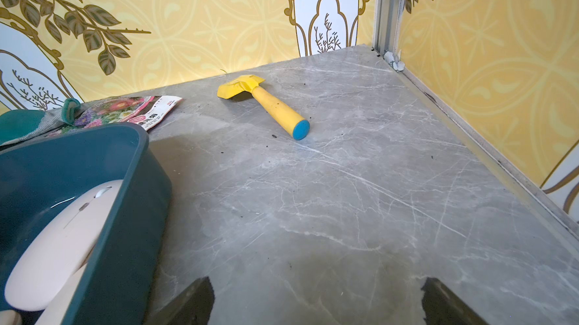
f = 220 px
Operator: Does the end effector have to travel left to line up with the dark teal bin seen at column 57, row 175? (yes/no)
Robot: Yes
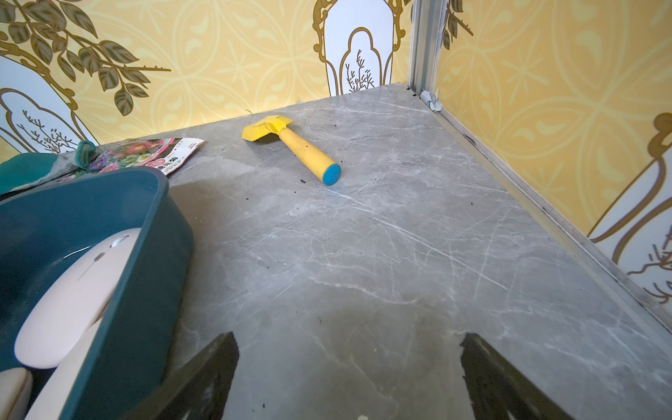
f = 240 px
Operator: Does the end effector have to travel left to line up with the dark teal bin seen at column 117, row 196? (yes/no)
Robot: Yes
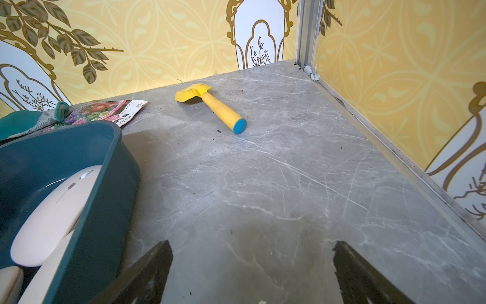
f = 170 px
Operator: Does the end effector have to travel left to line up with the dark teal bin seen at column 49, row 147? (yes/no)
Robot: Yes
